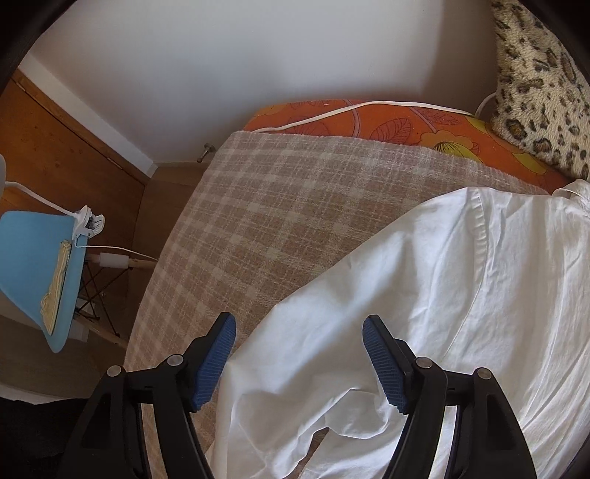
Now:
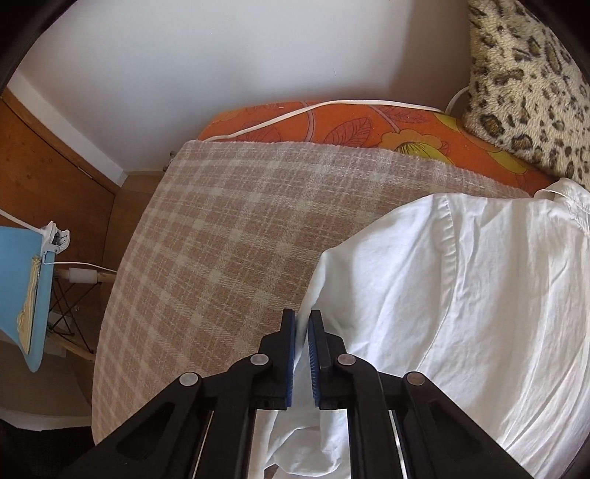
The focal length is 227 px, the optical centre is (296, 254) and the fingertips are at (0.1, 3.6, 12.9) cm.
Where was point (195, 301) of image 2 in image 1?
[251, 276]
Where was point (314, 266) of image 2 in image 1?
[368, 244]
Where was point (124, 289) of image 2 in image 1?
[169, 268]
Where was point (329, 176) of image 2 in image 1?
[377, 168]
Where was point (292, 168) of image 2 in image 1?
[343, 160]
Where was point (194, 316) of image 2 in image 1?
[249, 290]
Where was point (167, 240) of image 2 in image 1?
[220, 221]
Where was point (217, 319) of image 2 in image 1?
[275, 292]
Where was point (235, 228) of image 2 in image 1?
[292, 210]
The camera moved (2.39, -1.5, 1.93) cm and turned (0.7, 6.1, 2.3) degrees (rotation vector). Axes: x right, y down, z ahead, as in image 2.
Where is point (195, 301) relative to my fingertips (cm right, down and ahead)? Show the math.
Same point in image 1: (251, 276)
Lens distortion: too large to triangulate
Depth by eye ≈ 17.0 cm
Right of the camera ≈ -8.3 cm
Down from the camera ≈ 3.9 cm
Offset = (right, down, depth) - fingertips = (-8.3, 3.9, 17.0) - (0.1, 3.6, 12.9) = (-8.4, 0.3, 4.1) cm
Between the fingers? no
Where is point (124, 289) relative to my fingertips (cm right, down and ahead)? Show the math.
Same point in image 1: (169, 268)
Lens distortion: too large to triangulate
Depth by eye ≈ 21.0 cm
Right of the camera ≈ -20.5 cm
Down from the camera ≈ 4.2 cm
Offset = (right, down, depth) - fingertips = (-20.5, 4.2, 21.0) - (0.1, 3.6, 12.9) = (-20.6, 0.6, 8.1) cm
Between the fingers? no
